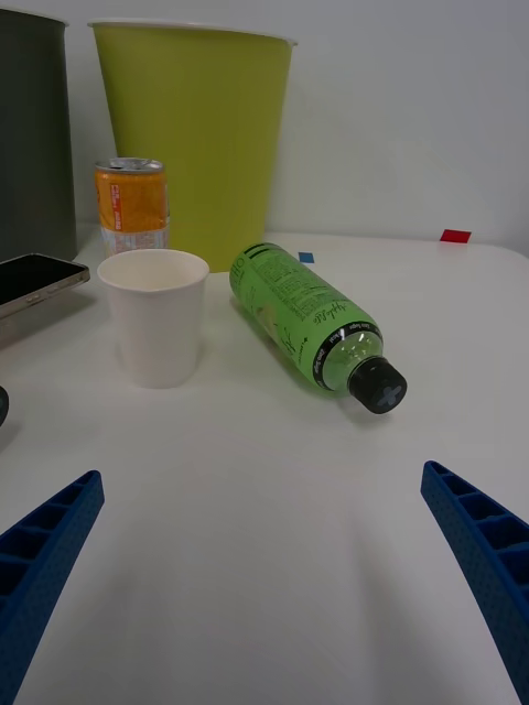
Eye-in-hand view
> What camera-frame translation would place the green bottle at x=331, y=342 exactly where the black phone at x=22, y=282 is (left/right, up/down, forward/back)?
9.5 inches to the left, 2.0 inches up and 2.6 inches forward
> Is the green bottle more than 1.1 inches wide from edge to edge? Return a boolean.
True
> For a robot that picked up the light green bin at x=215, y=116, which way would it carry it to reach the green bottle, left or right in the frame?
Right
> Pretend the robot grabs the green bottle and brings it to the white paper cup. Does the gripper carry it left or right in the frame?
Left
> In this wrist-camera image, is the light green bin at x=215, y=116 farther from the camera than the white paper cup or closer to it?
Farther
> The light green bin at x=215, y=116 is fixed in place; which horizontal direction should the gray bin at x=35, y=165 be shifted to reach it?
Right
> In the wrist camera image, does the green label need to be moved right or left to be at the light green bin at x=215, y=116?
Left
